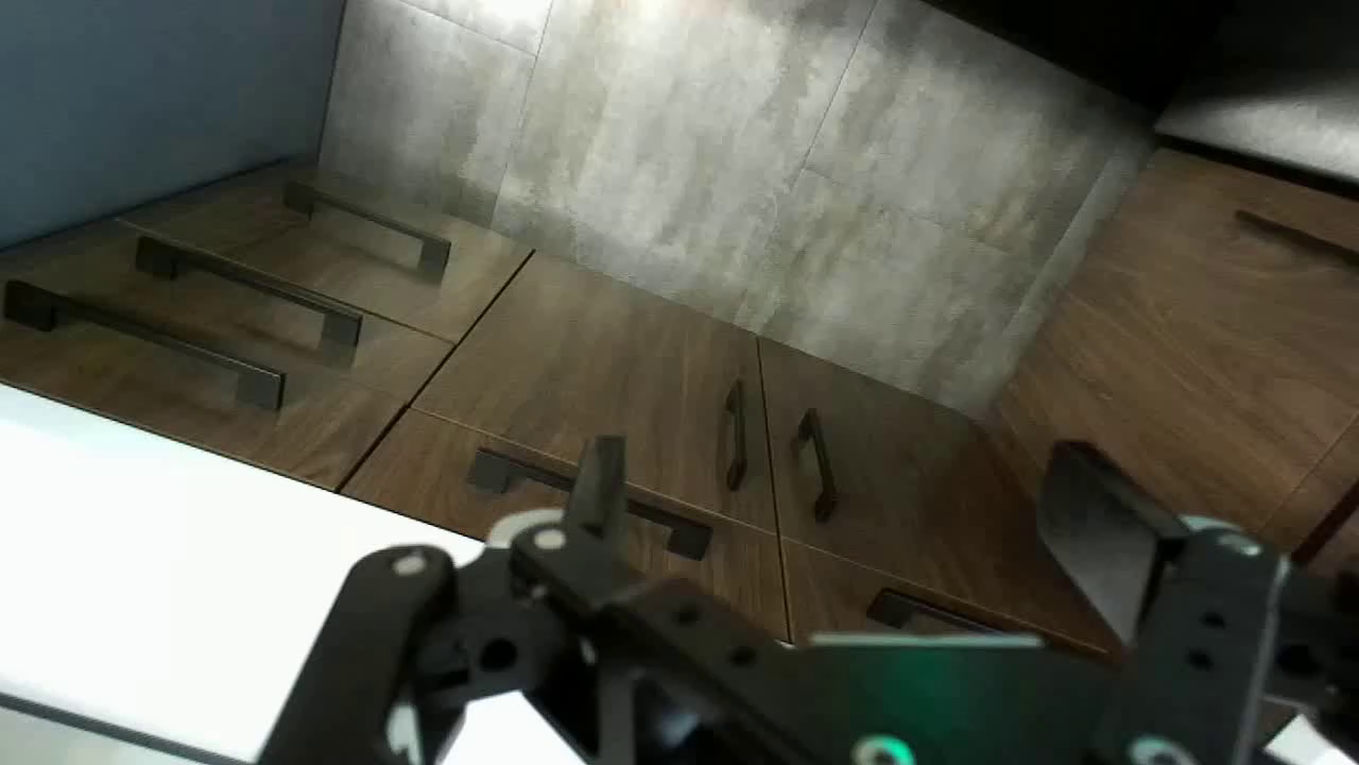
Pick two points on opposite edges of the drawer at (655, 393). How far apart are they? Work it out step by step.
Physical size ≈ 38.3 cm
Endpoints: (475, 329), (765, 432)
Apparent size = √((765 - 475)² + (432 - 329)²) = 308 px
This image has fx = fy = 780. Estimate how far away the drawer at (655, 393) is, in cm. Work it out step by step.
Distance = focal length × physical size / apparent size = 780 × 38.3 / 308 = 97.0 cm
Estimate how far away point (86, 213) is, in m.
0.829
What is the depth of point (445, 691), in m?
0.112
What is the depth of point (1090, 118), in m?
1.223
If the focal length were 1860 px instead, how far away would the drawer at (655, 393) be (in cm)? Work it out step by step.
Distance = focal length × physical size / apparent size = 1860 × 38.3 / 308 = 231.3 cm
